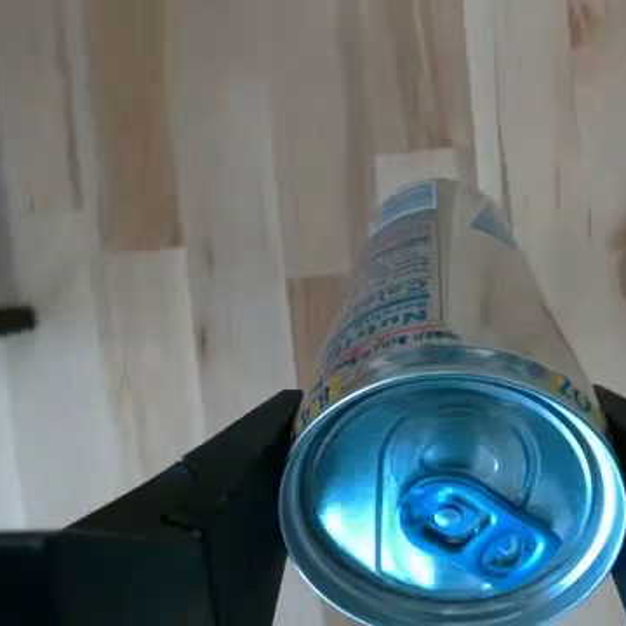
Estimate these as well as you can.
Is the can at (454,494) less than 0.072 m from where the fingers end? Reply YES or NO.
YES
